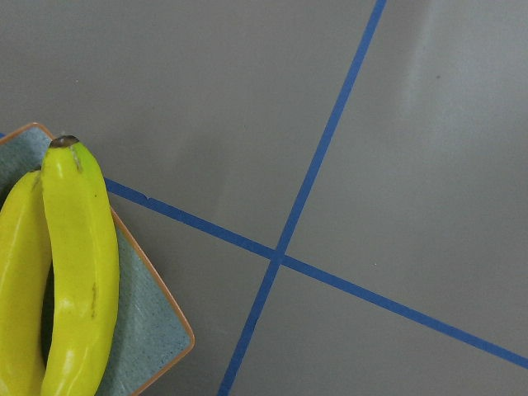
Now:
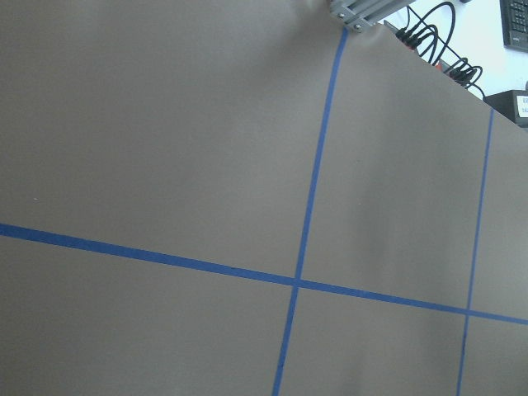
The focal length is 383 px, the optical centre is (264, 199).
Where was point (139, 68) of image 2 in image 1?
[458, 149]
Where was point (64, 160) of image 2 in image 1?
[391, 228]
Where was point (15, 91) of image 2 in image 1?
[363, 166]
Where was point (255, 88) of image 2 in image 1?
out of view
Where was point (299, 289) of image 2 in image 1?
out of view
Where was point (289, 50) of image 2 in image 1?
out of view
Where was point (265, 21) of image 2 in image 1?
out of view
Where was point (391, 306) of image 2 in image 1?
out of view
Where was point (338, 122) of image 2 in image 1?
out of view
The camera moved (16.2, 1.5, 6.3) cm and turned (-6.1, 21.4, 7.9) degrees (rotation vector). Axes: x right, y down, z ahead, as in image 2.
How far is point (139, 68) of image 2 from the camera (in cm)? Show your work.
Match in image 1: (458, 149)
Lens distortion: small
With the camera's turn undone = (458, 149) rotated by (6.1, -21.4, -7.9) degrees = (293, 99)
Disparity in x = 293 - 139 = 154 px
Pixels from centre = 293 - 264 = 29 px
Depth = (focal length · move right - pixels from centre · move ahead) / disparity = (383 · 16.2 - 29 · 6.3) / 154 = (6204.6 - 182.7) / 154 = 6021.9 / 154 = 39.1 cm
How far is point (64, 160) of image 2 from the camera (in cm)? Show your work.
Match in image 1: (391, 228)
Lens distortion: small
With the camera's turn undone = (391, 228) rotated by (6.1, -21.4, -7.9) degrees = (244, 179)
Disparity in x = 244 - 64 = 180 px
Pixels from centre = 244 - 264 = -20 px
Depth = (focal length · move right - pixels from centre · move ahead) / disparity = (383 · 16.2 - (-20) · 6.3) / 180 = (6204.6 - (-126)) / 180 = 6330.6 / 180 = 35.2 cm
